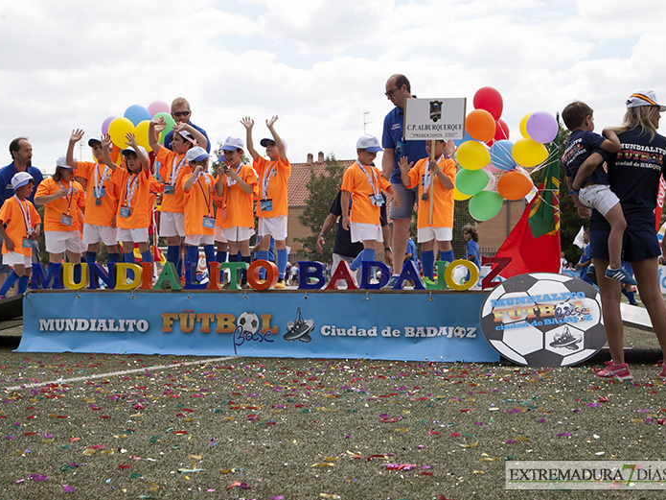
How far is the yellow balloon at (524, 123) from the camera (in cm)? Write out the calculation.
Endpoints: (527, 113), (525, 137)
Actual size ~ 29.1 cm
Apparent size = sqrt((527 - 525)**2 + (137 - 113)**2) = 24 px
Focal length ~ 650 px
Distance = focal length * actual size / apparent size = 650 * 29.1 / 24 = 788.1 cm
